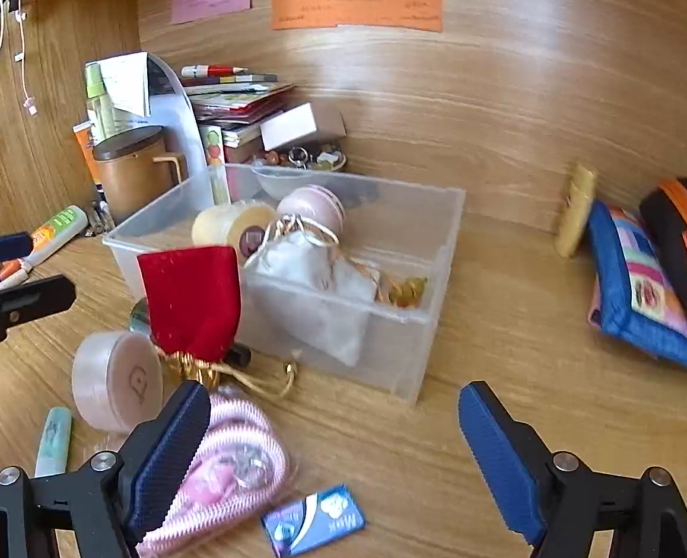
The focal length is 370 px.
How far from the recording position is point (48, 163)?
376mm

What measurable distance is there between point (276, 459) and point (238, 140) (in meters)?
0.330

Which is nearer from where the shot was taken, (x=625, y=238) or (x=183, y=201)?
(x=625, y=238)

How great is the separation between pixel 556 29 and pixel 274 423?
0.431 meters

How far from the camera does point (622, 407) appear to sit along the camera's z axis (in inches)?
7.94

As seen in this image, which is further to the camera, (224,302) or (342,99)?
(342,99)

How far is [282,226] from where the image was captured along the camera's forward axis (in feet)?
0.911

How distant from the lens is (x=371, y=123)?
411 mm

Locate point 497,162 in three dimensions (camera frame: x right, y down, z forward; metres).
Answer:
(0.174, -0.132, 0.375)

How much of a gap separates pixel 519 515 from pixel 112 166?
1.423 feet

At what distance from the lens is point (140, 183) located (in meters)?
0.355

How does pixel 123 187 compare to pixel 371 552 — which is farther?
pixel 123 187

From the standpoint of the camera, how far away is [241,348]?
22.8cm

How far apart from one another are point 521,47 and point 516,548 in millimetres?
419

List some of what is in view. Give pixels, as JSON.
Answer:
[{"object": "pink coiled cable", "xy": [244, 467]}]

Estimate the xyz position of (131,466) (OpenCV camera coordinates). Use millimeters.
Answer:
(-48, 42, 65)

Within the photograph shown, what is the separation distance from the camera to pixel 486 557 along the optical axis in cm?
13.9

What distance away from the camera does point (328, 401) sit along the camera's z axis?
225 mm
